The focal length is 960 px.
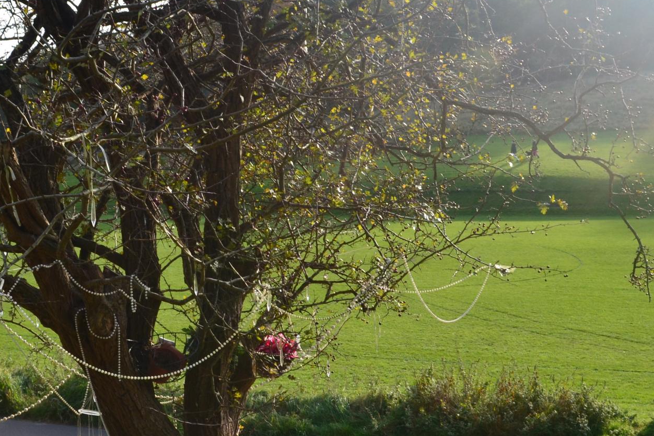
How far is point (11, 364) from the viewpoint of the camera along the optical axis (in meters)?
15.0

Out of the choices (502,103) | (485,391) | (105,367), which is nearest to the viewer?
(105,367)

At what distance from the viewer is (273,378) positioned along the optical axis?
201 inches

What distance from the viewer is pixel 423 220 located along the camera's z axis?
468 centimetres

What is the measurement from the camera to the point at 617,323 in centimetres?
2028

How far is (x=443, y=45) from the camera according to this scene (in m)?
5.58

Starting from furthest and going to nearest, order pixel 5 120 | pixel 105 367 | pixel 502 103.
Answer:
1. pixel 502 103
2. pixel 105 367
3. pixel 5 120

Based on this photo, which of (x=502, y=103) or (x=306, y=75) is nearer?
(x=306, y=75)

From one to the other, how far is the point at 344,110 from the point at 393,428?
8.61m

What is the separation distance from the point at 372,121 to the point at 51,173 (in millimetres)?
1519

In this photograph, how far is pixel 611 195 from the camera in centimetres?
575

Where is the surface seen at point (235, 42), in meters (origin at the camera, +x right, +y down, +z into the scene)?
(-0.44, -0.84, 4.60)

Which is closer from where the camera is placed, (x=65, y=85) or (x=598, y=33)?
(x=65, y=85)

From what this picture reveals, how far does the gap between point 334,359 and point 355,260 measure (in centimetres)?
58

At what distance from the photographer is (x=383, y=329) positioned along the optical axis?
67.1ft

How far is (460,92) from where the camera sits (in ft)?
16.1

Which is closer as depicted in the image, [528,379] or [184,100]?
[184,100]

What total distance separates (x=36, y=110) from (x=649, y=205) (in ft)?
11.8

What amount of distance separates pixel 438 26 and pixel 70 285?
7.85 ft

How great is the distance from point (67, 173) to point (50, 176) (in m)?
0.85

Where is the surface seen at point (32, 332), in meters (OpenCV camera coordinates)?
(-1.38, 0.53, 4.36)

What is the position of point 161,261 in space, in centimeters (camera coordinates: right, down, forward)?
(-121, 32, 691)

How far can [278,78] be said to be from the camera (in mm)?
4917
